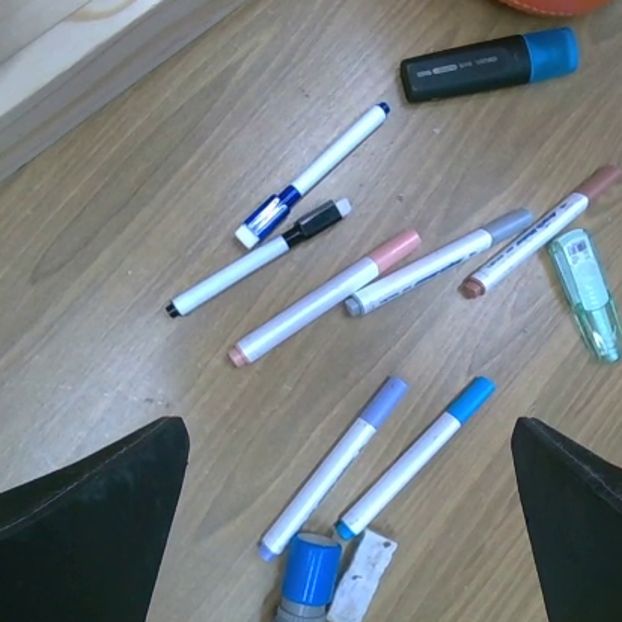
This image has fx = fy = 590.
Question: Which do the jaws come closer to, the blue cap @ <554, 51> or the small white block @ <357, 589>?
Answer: The small white block.

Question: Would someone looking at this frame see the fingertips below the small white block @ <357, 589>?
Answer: No.

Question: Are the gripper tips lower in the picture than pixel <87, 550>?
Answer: No.

